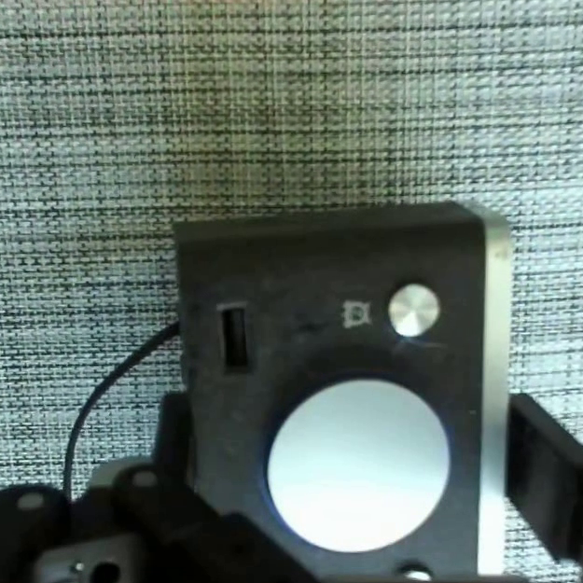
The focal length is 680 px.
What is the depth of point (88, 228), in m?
0.201
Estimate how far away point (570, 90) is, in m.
0.192
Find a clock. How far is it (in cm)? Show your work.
Position in the image: (339, 266)
Opposite edges: (187, 398), (507, 389)
Size in the image = sqrt((507 - 187)^2 + (398 - 389)^2) = 320 px
Physical size: about 6.9 cm
Distance = focal length * physical size / size in the image = 680 * 6.9 / 320 = 14.7 cm
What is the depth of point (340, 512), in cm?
15.0
